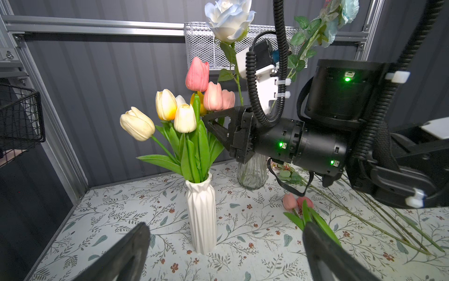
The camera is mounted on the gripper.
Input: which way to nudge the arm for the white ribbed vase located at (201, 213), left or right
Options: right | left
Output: left
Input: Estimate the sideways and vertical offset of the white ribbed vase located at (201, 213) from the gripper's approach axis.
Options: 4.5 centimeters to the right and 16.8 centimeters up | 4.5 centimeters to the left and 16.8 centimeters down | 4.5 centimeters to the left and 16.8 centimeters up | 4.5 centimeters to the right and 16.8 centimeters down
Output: 4.5 centimeters to the left and 16.8 centimeters down
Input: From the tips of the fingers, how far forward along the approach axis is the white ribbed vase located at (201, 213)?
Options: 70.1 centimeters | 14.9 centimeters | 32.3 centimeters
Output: 14.9 centimeters
